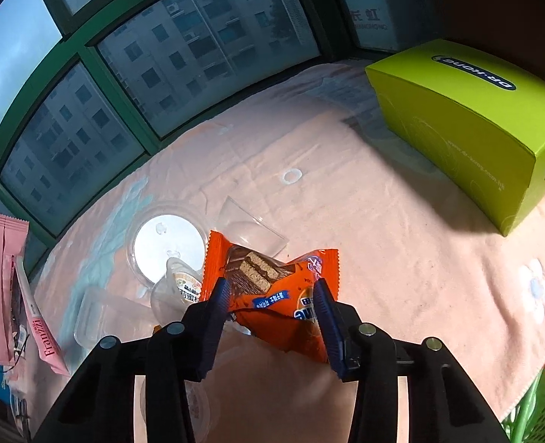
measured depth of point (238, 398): 0.130 m
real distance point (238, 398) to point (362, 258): 0.139 m
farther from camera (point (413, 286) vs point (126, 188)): Point (126, 188)
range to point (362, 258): 0.167 m
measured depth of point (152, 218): 0.206 m
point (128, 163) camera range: 0.606 m
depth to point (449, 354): 0.054 m
